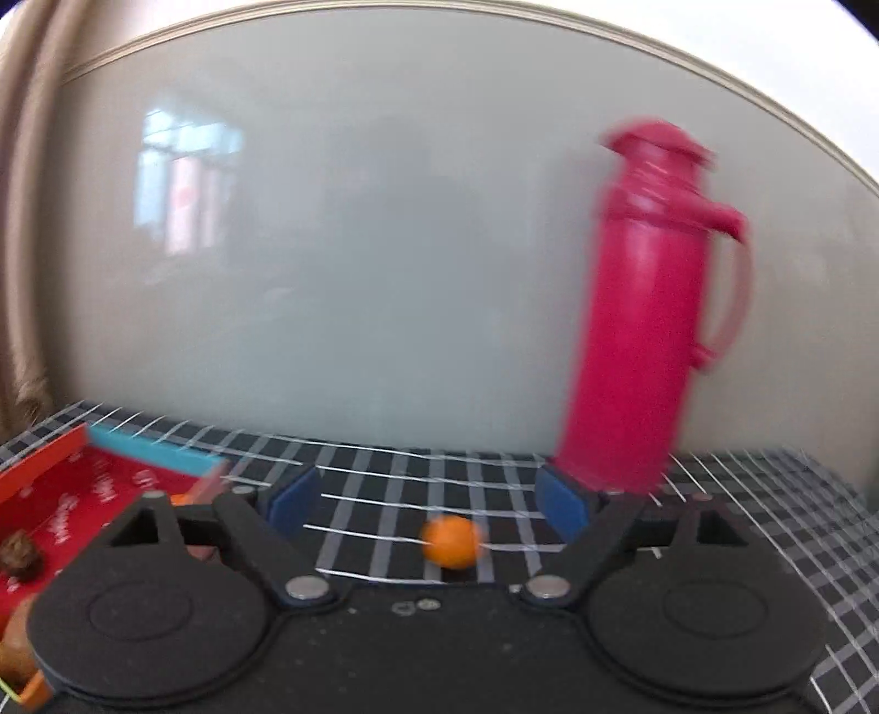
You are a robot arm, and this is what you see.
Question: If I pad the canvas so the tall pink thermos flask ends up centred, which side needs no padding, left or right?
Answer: left

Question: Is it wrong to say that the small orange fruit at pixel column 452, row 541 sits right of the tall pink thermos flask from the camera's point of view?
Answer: yes

